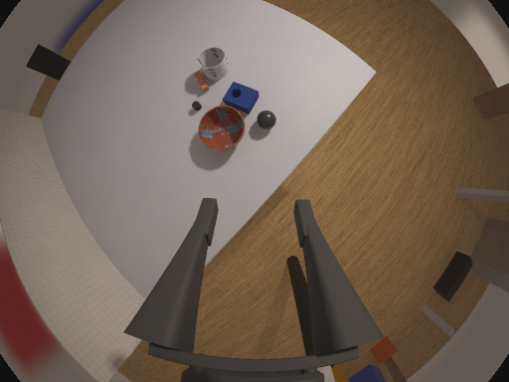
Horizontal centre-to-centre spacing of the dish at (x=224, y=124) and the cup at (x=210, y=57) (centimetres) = 16.9
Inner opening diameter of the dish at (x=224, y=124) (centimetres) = 8.8
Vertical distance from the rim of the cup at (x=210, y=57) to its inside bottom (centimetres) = 5.2
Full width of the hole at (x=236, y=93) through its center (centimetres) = 2.1
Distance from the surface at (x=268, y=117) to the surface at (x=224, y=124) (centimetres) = 10.3
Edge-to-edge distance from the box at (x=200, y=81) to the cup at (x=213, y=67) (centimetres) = 0.8
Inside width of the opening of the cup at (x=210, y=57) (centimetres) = 6.1
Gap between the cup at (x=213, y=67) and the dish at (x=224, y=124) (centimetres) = 9.0
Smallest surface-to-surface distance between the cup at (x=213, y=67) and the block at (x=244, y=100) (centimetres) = 4.2
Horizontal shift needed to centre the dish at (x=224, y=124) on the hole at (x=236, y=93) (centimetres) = 8.4
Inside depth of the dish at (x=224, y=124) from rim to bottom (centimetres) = 3.9
